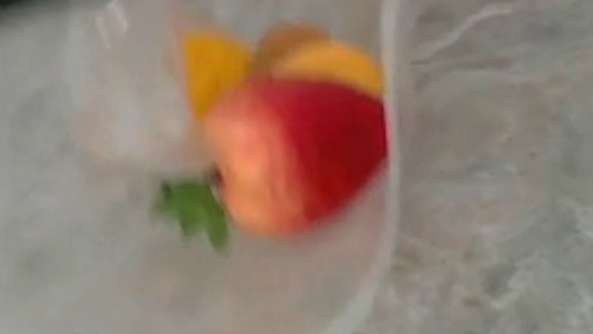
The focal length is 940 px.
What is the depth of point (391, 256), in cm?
46.6
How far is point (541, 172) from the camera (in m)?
0.466
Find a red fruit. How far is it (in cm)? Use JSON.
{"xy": [298, 146], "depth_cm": 32.6}
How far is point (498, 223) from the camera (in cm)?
45.8
